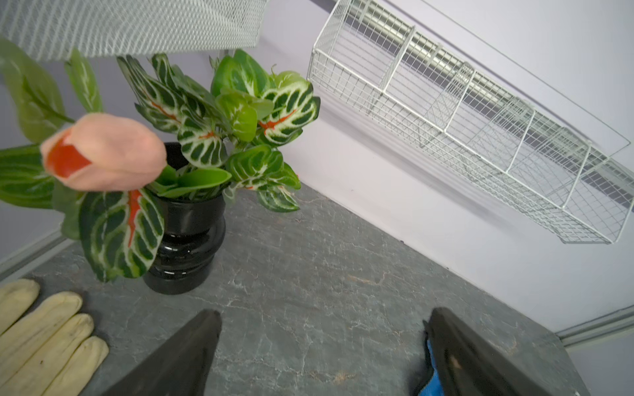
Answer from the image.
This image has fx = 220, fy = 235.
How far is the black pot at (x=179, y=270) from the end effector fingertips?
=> 25.0 cm
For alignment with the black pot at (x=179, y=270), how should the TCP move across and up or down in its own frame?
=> left by 17.1 cm and down by 11.3 cm
